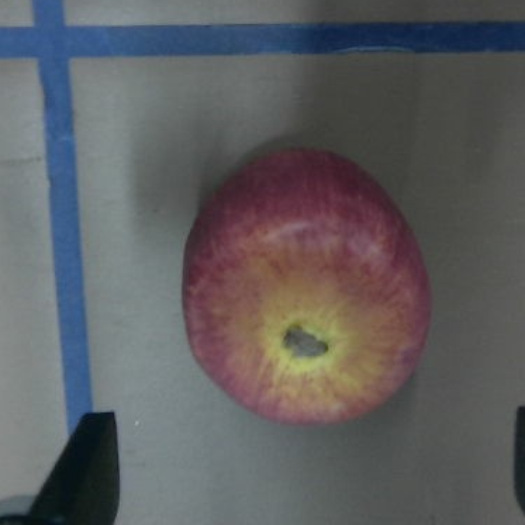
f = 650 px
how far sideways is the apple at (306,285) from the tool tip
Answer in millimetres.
Left 1 mm
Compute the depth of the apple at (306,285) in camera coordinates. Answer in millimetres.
170 mm
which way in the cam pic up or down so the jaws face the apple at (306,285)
Up
